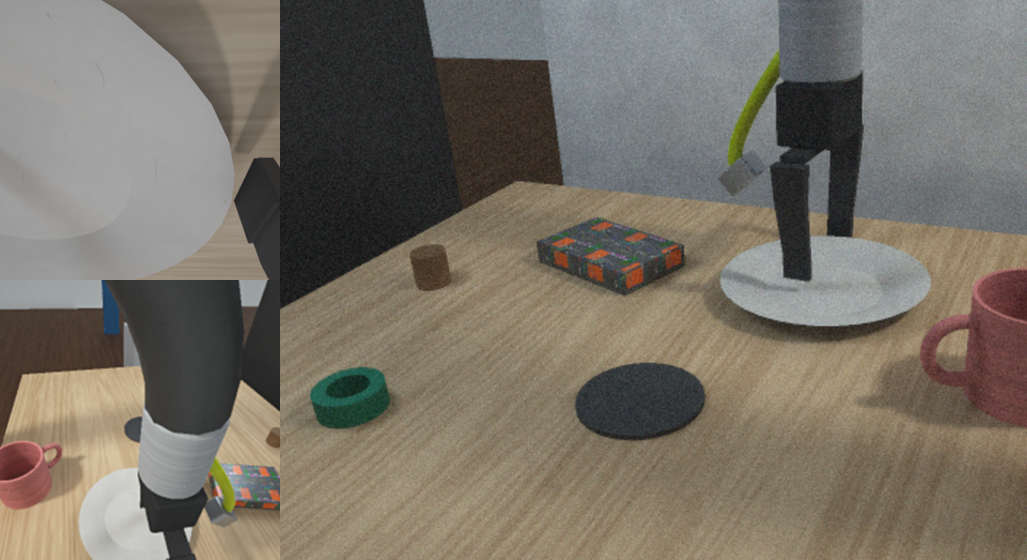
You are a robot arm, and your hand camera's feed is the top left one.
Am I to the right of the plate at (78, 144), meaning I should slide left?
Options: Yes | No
Yes
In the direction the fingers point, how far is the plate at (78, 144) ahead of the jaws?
10 mm
